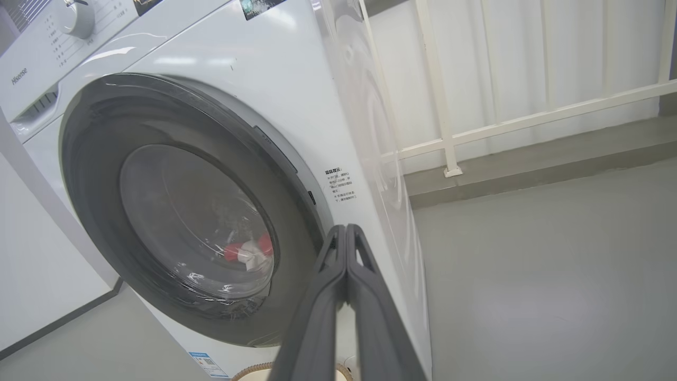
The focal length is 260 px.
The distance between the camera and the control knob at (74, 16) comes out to 304 millimeters.
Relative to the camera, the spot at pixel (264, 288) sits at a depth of 422 millimeters.
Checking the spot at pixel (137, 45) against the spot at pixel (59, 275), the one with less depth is the spot at pixel (137, 45).
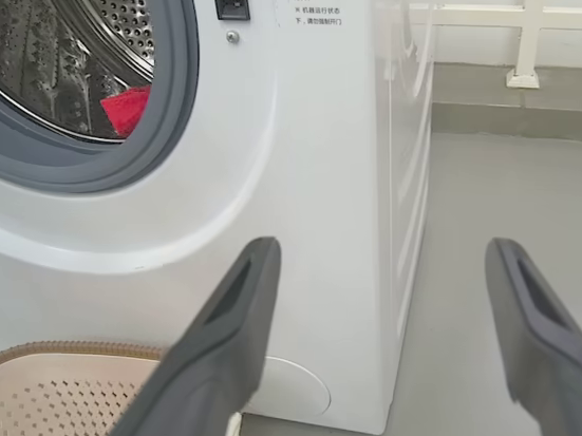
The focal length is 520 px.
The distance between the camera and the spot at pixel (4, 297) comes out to 579 millimeters.
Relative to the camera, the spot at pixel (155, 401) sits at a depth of 69 millimeters.
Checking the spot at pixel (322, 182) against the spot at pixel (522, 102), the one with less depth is the spot at pixel (322, 182).
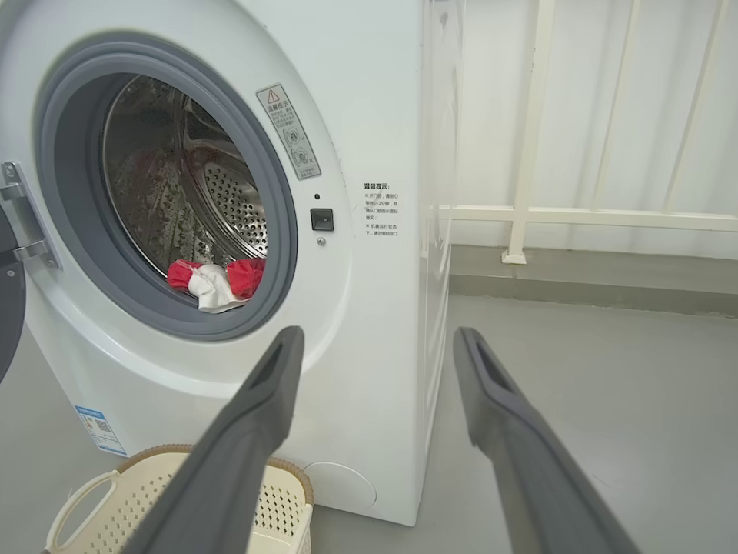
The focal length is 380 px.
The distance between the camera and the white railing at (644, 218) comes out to 992 millimeters.
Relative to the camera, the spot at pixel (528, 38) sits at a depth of 930 millimeters.
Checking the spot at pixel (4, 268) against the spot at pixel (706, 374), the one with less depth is the spot at pixel (4, 268).
